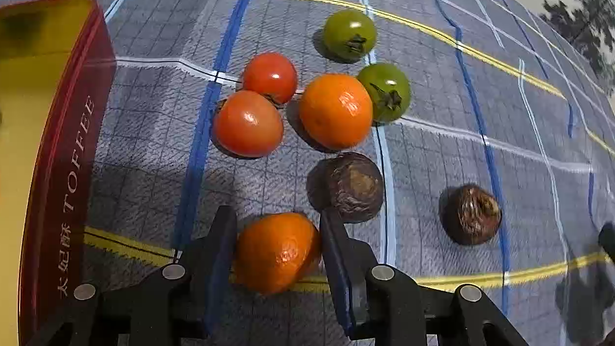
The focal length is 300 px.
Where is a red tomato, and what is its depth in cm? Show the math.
Pixel: (271, 75)
Endpoints: (247, 64), (297, 87)
Size in the image = √((297 - 247)² + (87 - 64)²) = 55 px
True size ≈ 3.0 cm
Depth = focal length × true size / size in the image = 300 × 3.0 / 55 = 16.4 cm
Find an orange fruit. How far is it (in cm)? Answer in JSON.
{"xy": [276, 248], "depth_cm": 10.0}
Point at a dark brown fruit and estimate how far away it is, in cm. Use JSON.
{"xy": [472, 212], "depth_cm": 14.2}
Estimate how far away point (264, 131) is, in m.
0.139
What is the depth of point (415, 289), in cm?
6.7
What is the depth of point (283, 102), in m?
0.165
